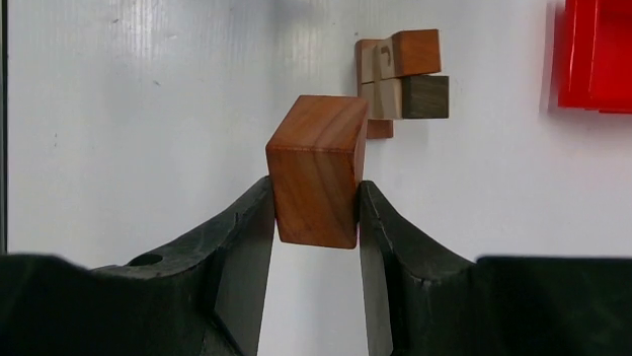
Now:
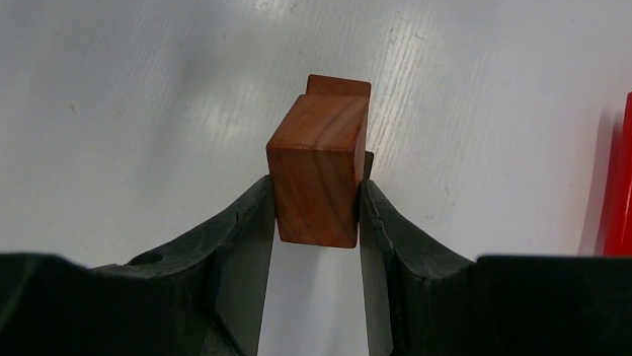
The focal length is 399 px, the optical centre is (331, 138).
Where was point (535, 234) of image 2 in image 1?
[514, 97]
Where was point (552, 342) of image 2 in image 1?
on the gripper
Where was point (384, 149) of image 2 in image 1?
hidden
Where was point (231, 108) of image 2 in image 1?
[290, 54]
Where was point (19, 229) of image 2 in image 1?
[154, 190]
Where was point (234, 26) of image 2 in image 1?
out of view
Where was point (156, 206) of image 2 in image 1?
[256, 144]
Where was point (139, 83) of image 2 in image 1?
[207, 50]
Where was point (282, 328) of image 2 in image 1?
hidden
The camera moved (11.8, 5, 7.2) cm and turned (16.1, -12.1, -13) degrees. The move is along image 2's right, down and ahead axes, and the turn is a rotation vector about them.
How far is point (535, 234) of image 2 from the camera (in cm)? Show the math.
In image 1: (514, 97)
Lens distortion: small
Without the rotation = (514, 97) rotated by (-16.1, 12.1, 13) degrees = (627, 272)
Shift in x = 627 − 535 = 92 px
Pixels from centre = 627 − 331 = 296 px
Depth = (focal length × move right − pixels from centre × move ahead) / shift = (399 × 11.8 − 296 × 7.2) / 92 = (4708.2 − 2131.2) / 92 = 2577 / 92 = 28.0 cm
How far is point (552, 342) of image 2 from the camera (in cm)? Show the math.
In image 1: it moves with the camera, so can't triangulate
Estimated depth ≈ 2.9 cm
